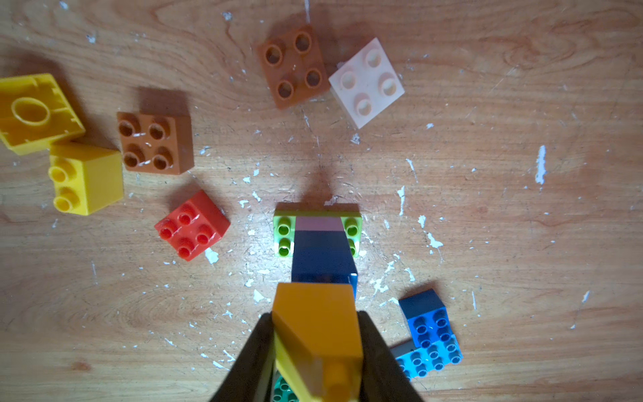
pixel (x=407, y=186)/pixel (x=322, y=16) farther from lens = pixel (x=407, y=186)
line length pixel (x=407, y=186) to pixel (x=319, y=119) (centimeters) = 7.9
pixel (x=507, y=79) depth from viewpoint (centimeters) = 14.5
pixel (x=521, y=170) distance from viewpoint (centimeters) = 16.5
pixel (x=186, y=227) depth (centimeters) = 14.8
